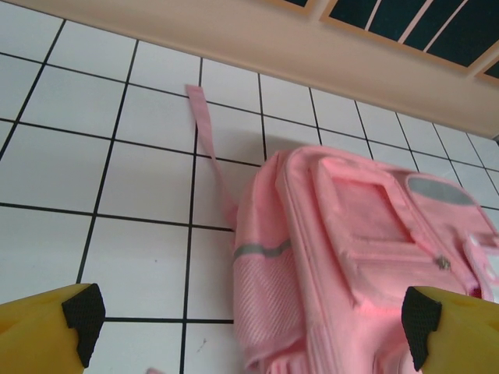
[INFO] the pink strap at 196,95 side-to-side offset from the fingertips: 8 cm to the left
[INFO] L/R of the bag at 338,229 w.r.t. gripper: right
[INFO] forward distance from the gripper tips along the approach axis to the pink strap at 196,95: 40 cm
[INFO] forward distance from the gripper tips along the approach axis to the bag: 17 cm
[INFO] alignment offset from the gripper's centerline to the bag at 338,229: 8 cm to the right, then 9 cm down
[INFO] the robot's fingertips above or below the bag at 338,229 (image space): below
